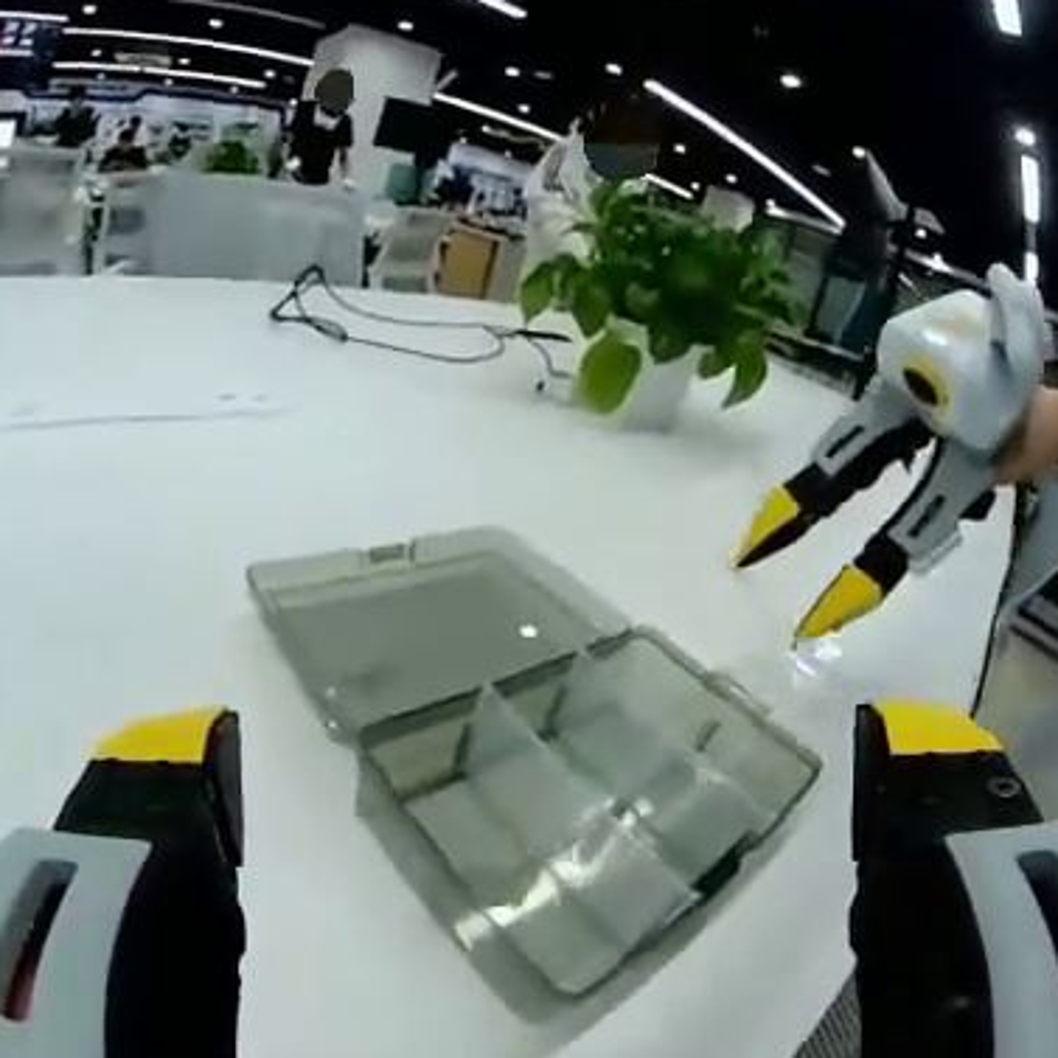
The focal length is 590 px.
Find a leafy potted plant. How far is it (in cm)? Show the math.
Pixel: (674, 296)
Edge pixels: (533, 270), (763, 351)
Size in the image = √((763 − 533)² + (351 − 270)²) = 244 px
Real size ≈ 29.1 cm
Distance = focal length × real size ÷ size in the image = 590 × 29.1 ÷ 244 = 70.4 cm
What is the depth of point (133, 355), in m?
0.521
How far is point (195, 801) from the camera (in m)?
0.062
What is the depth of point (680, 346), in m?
0.681
